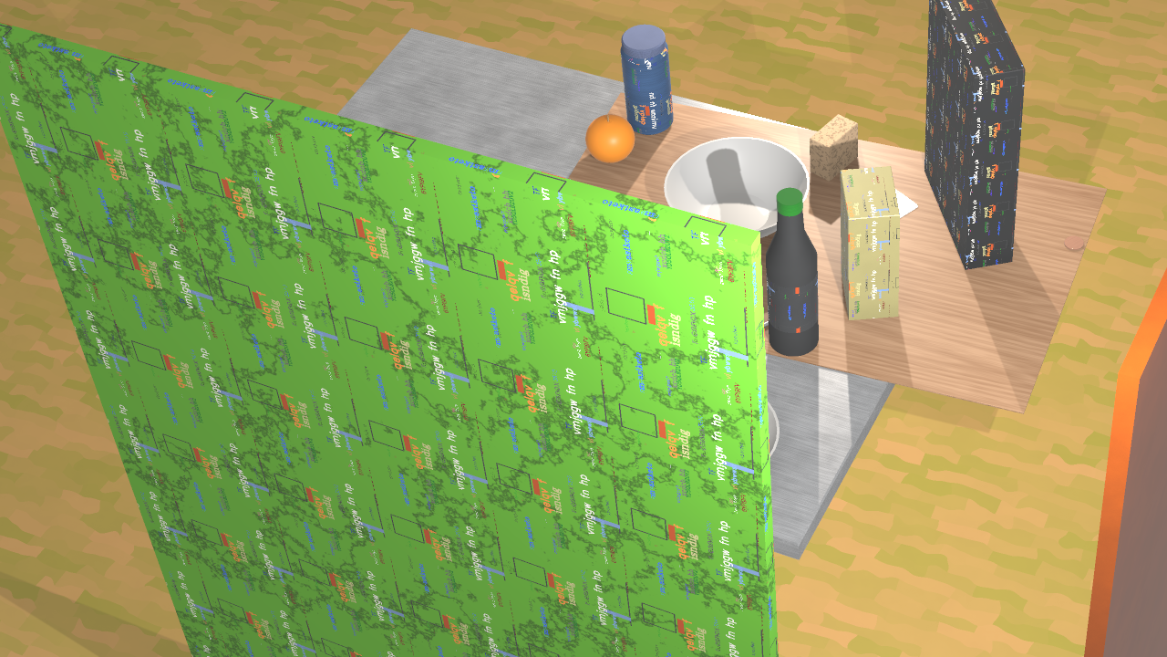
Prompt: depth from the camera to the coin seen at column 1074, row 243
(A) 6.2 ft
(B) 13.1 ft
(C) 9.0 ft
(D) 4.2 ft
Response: C

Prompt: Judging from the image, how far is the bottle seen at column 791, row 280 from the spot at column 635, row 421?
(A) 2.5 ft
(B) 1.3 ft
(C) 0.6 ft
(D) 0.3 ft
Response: B

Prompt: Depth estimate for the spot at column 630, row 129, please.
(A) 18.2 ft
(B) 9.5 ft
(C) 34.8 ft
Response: B

